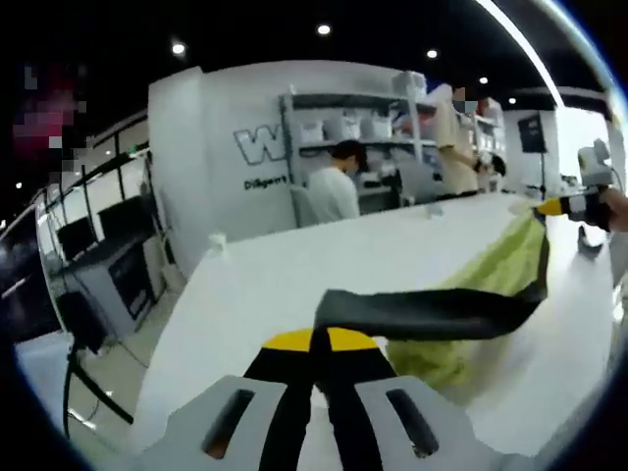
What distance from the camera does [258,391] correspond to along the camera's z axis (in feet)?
0.189

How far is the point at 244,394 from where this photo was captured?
0.058 m

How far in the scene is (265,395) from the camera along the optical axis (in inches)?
2.20
